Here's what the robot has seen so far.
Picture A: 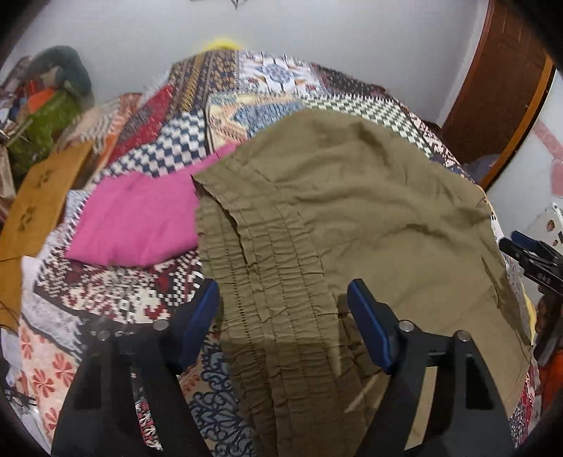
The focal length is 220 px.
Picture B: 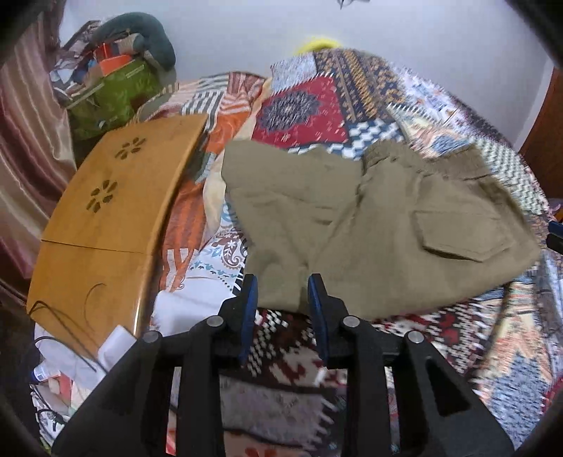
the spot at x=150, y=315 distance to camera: 21.9 centimeters.
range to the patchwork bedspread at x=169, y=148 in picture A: 29.5 centimeters.
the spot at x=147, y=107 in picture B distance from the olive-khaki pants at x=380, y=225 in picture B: 77.4 centimeters.
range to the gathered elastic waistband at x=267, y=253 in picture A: 14.9 centimeters.
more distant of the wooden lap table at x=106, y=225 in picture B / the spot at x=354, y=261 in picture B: The wooden lap table at x=106, y=225 in picture B.
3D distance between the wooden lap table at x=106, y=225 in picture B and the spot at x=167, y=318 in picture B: 26.1 centimeters.
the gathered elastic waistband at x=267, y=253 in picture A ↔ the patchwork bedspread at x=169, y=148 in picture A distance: 26.6 centimeters.
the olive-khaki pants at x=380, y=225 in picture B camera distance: 15.4 centimeters.
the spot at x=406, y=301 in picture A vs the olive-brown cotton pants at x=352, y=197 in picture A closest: The spot at x=406, y=301 in picture A.
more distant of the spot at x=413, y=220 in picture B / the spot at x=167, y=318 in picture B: The spot at x=413, y=220 in picture B.
